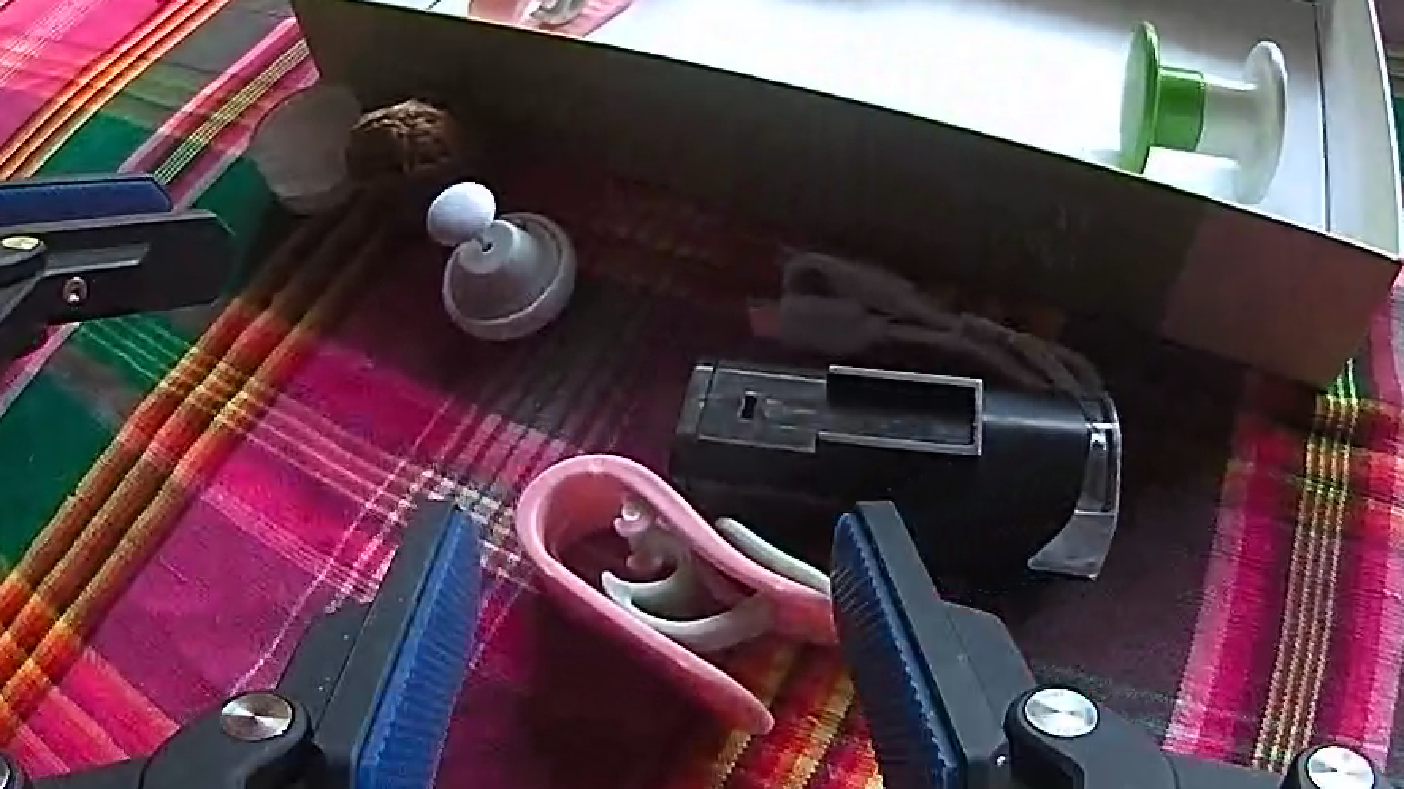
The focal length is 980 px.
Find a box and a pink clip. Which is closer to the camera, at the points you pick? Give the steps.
Box: pixel (930, 154), depth ≈ 15.8 cm
Pink clip: pixel (728, 590), depth ≈ 13.0 cm
Depths: 13.0 < 15.8
Closer: pink clip
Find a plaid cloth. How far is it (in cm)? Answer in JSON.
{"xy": [40, 596], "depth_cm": 15.4}
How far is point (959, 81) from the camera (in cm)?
21.6
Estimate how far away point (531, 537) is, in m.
0.133
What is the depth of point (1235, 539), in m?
0.134
